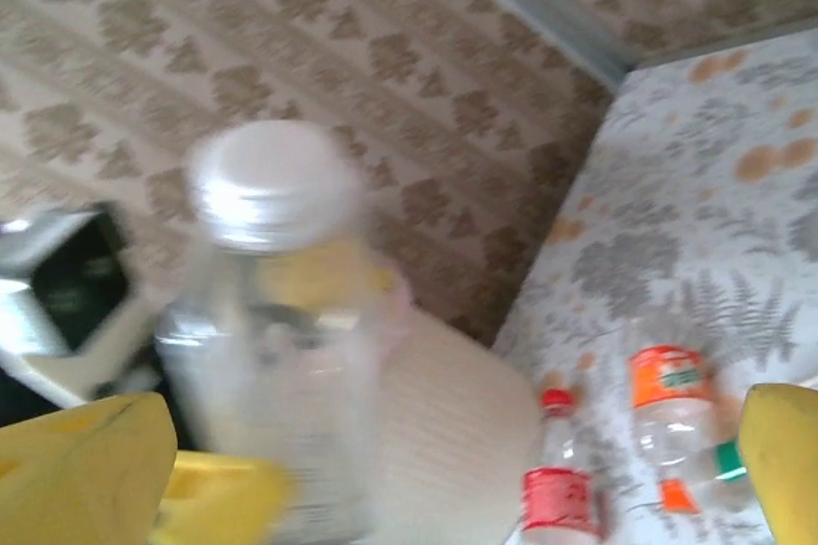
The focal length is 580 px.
1. Turning the image 90 degrees clockwise, in which half would the red-labelled bottle at <561, 491> land, bottom or top?
bottom
2. Camera's-eye view: which sideways move, left or right, would risk hitting the red-labelled bottle at <561, 491>?
right
3. Measuring sideways from the orange-labelled bottle at <666, 409>, which edge of the frame, right or left, could a ruler reach only in the longest distance?
left
